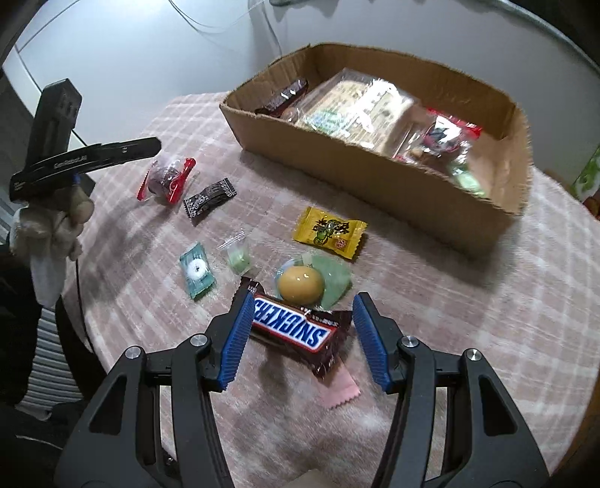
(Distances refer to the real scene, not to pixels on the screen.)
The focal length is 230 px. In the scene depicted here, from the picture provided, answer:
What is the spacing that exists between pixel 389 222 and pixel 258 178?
125mm

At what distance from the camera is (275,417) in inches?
4.60

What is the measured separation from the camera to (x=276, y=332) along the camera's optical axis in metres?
0.125

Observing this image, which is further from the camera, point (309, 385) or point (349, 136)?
point (349, 136)

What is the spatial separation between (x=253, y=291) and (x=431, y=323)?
12.3 cm

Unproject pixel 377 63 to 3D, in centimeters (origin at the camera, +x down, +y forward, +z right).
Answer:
(-20.3, 20.2, 8.9)

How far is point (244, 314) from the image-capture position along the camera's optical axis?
3.87 inches

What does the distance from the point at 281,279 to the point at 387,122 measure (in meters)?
0.151

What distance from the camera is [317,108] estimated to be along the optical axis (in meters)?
0.182

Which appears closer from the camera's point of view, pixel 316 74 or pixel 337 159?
pixel 337 159

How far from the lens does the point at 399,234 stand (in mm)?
159

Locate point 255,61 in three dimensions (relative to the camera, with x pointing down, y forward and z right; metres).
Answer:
(-0.563, 0.570, -0.145)

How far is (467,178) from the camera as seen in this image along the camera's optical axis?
14.9 cm

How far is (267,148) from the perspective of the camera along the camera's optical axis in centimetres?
19.9

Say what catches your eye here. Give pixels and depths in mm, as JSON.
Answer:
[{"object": "blanket-covered table", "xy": [488, 338], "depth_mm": 109}]

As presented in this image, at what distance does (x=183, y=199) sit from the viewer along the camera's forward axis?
0.742 ft

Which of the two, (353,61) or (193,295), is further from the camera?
(353,61)

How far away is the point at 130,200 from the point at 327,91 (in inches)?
11.21
